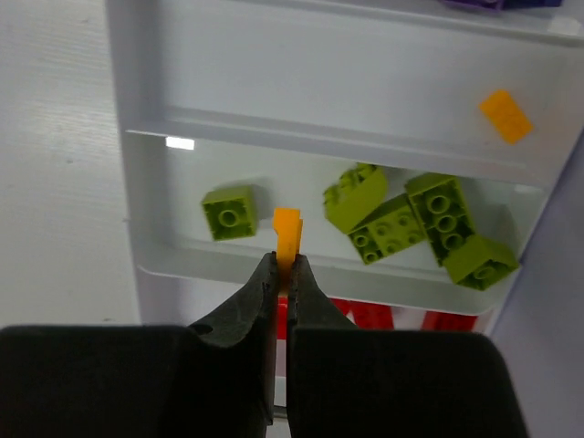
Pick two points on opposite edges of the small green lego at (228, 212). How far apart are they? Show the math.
True span ≈ 3.5 cm
Opposite edges: (225, 189), (233, 238)
Apparent span = sqrt((233 - 225)^2 + (238 - 189)^2) = 50 px
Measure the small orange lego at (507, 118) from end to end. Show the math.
True span ≈ 3.4 cm
Opposite edges: (490, 95), (522, 137)
Apparent span = sqrt((522 - 490)^2 + (137 - 95)^2) = 53 px
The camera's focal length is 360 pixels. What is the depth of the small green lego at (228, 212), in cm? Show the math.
Depth = focal length * true span / apparent span = 360 * 3.5 / 50 = 25.2 cm
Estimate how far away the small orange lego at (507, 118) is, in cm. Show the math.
Depth = focal length * true span / apparent span = 360 * 3.4 / 53 = 23.1 cm
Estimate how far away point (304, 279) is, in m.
0.11
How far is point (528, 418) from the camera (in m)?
0.21
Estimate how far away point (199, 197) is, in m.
0.27
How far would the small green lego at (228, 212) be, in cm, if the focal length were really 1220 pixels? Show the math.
Depth = focal length * true span / apparent span = 1220 * 3.5 / 50 = 85.4 cm
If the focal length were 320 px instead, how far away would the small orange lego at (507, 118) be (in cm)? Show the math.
Depth = focal length * true span / apparent span = 320 * 3.4 / 53 = 20.5 cm
